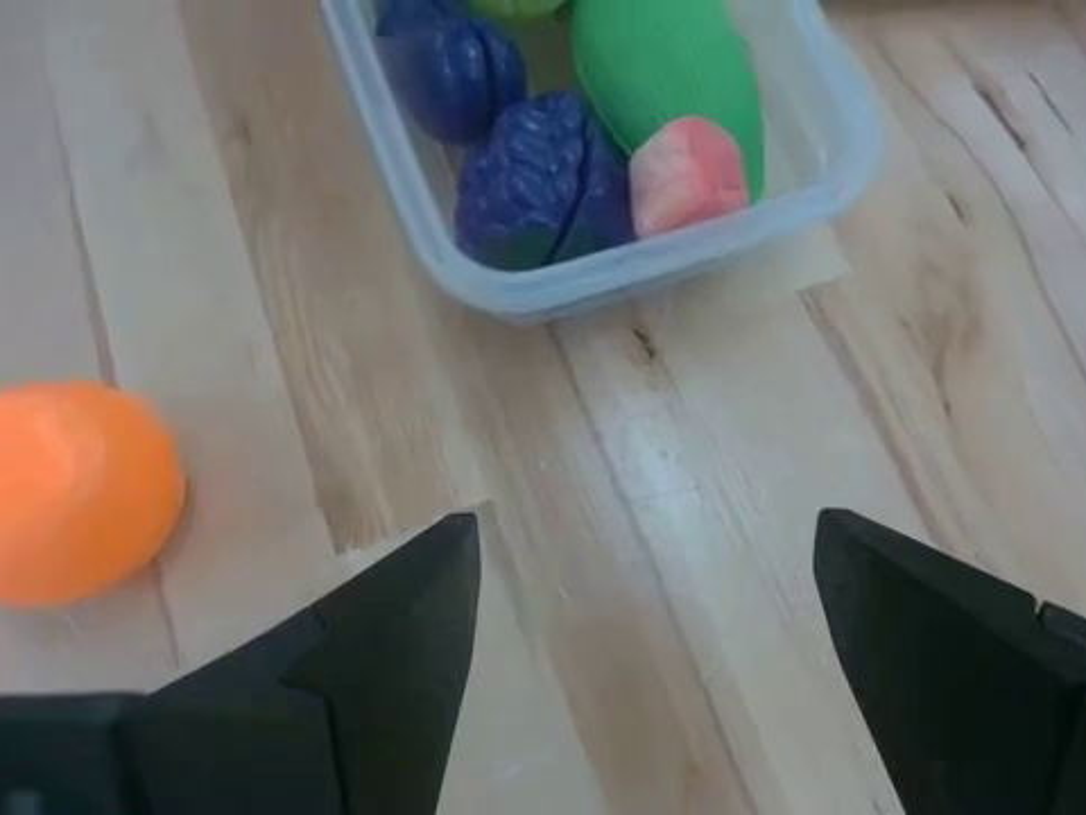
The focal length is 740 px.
<question>If the small pink fruit near (691,182) and the orange near (41,478) traded places, would the orange near (41,478) then be on the right or left of the small pink fruit near (691,182) in the photo?</question>
<answer>Right.</answer>
<question>A puck slides from the orange near (41,478) horizontally toward the right border of the image. Will it go over the image's central vertical line?</question>
<answer>Yes.</answer>
<question>Is the orange near (41,478) more likely than the small pink fruit near (691,182) to fit entirely within the robot hand?</question>
<answer>No.</answer>
<question>If both sat the same distance from one lamp, which of the orange near (41,478) or the small pink fruit near (691,182) would cast the larger shadow?</question>
<answer>The orange.</answer>
